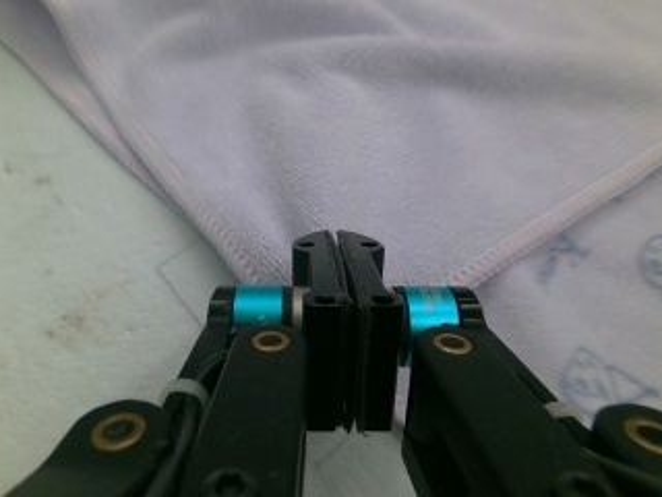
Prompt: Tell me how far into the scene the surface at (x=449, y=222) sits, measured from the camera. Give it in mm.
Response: 140 mm

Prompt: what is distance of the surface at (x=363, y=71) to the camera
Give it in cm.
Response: 17.6 cm

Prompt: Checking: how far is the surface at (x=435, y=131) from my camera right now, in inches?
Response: 6.6 in

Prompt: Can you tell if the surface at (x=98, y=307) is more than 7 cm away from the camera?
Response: Yes

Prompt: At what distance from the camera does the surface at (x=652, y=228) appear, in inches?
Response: 6.1 in

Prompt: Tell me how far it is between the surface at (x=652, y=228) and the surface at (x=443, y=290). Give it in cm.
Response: 10.8 cm

